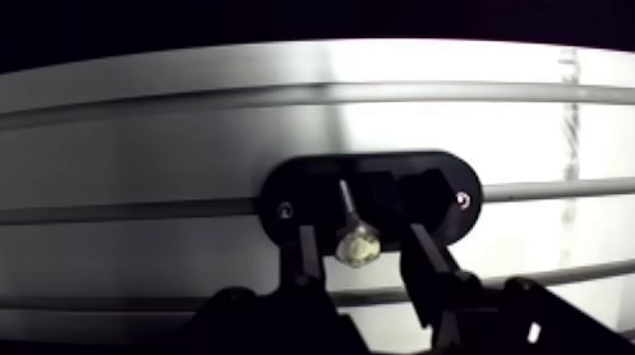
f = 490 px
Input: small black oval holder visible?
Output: yes
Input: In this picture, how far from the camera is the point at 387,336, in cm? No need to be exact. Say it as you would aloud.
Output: twenty-four centimetres
